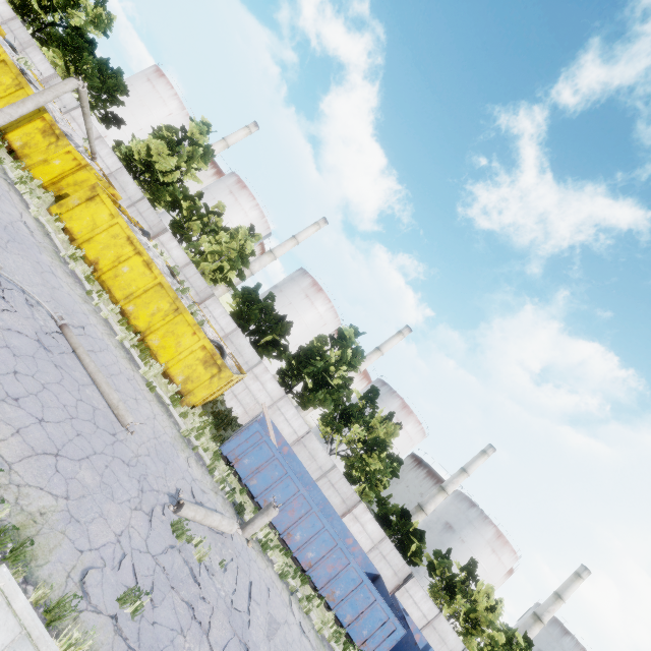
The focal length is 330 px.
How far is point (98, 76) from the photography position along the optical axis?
2723 centimetres

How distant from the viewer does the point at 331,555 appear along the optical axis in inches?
587

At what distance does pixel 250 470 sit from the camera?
15.1 m

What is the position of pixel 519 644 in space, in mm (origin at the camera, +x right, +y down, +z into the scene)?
(15525, 25548, 26078)

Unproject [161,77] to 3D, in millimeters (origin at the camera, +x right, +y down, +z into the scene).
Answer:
(-28767, -43373, 57000)

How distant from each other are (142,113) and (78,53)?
119 ft

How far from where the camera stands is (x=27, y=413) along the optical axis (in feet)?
22.2

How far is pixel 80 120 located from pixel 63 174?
10.7 m

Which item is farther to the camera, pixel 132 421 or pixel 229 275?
pixel 229 275

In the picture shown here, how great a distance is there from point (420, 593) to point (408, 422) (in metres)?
32.2

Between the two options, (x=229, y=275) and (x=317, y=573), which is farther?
(x=229, y=275)

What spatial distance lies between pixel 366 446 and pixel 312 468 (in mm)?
4776

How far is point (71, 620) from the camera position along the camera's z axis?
16.3 ft

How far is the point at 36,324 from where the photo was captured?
353 inches

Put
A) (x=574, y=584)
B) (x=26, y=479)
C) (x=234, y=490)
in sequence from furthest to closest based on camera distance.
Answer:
(x=574, y=584) > (x=234, y=490) > (x=26, y=479)

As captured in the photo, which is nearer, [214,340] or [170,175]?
[214,340]

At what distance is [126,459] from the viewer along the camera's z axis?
28.7ft

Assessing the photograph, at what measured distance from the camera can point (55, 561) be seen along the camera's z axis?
5.32m

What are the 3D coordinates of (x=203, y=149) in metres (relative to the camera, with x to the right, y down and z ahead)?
(-10.29, -14.94, 27.56)

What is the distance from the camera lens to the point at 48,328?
30.7 ft

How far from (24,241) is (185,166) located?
18.5 meters

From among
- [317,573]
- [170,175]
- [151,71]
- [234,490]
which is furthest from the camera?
[151,71]

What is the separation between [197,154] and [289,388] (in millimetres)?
20745
